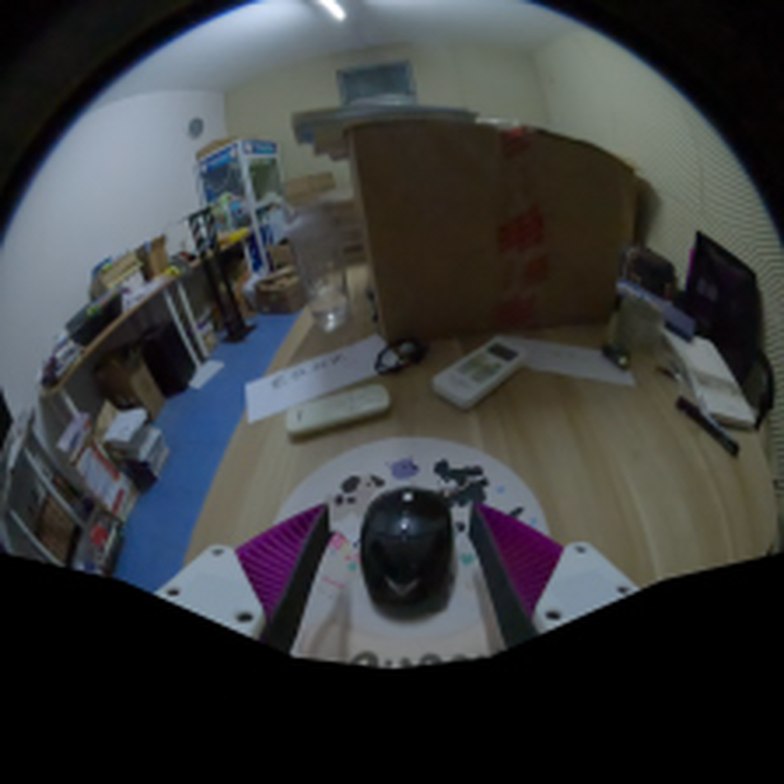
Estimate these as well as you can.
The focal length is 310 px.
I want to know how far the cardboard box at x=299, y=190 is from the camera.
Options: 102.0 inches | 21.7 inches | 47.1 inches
102.0 inches
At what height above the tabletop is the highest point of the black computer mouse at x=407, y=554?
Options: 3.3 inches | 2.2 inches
2.2 inches
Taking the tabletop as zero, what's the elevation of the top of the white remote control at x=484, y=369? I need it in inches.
0.8 inches
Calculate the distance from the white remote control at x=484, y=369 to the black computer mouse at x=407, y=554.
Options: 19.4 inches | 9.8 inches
9.8 inches
